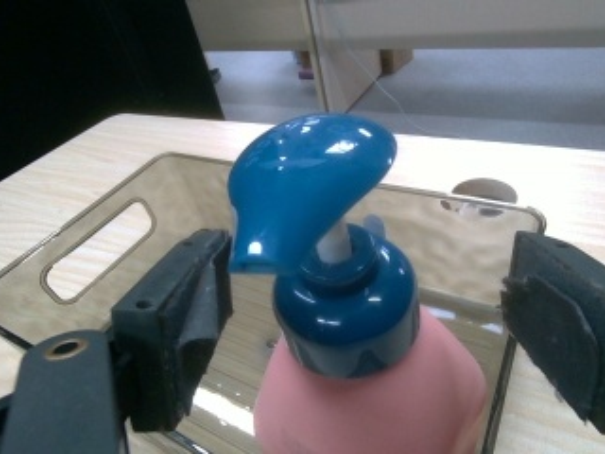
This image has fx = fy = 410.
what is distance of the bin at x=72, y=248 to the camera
I'd say 10.6 in.
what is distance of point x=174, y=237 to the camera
I'd say 13.2 in.
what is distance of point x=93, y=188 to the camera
I'd say 18.2 in.
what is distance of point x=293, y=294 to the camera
I'd say 4.0 in.
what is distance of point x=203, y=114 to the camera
I'd say 58.0 in.
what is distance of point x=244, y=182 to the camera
I'd say 2.3 in.
